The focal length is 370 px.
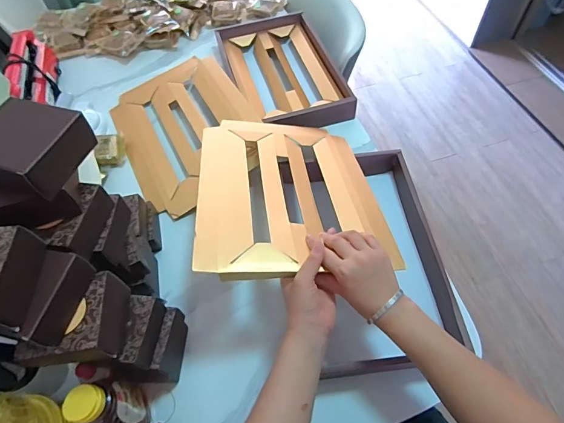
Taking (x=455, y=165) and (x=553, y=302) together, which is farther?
(x=455, y=165)

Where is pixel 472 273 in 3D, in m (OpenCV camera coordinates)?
(0.748, 0.242, 1.410)

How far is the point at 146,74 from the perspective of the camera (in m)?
1.010

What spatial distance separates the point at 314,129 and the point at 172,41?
1.772 ft

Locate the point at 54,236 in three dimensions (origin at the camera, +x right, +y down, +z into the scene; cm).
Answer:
(-25.2, 2.6, 41.9)

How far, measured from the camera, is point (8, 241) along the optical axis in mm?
358

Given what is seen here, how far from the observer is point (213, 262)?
465 mm

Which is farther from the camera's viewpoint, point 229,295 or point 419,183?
point 419,183

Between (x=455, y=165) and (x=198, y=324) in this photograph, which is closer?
(x=198, y=324)

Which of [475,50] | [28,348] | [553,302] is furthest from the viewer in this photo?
[475,50]

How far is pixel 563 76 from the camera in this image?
1.833m

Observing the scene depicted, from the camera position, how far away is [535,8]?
197.5 centimetres

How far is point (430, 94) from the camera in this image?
1.878 m

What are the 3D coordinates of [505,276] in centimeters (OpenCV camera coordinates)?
(84.0, 24.2, 134.3)

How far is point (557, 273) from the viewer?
1313mm

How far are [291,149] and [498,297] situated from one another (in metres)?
1.091

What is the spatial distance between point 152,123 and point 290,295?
0.595 metres

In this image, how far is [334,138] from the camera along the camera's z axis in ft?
2.486

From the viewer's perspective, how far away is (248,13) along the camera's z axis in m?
1.062

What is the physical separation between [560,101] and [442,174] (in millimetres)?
881

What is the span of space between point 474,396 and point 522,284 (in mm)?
1144

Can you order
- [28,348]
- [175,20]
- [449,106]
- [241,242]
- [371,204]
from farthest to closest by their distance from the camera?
[449,106] > [175,20] > [371,204] > [241,242] > [28,348]

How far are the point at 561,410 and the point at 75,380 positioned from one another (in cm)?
136.4
